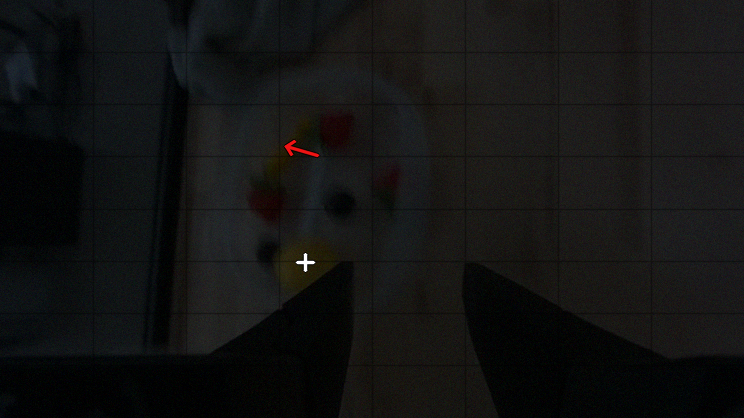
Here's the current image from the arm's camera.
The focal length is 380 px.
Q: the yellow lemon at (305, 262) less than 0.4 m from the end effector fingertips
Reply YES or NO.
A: YES.
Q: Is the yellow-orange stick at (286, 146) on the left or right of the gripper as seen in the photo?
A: Left, no doubt.
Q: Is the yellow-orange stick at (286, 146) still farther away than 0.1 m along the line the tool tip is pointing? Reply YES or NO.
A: YES.
